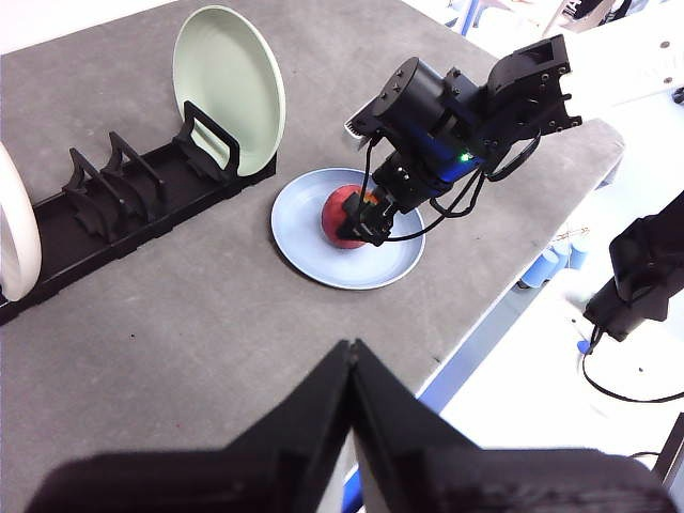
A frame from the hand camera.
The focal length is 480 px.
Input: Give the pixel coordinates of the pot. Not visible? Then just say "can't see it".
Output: can't see it
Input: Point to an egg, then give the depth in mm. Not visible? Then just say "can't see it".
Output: can't see it
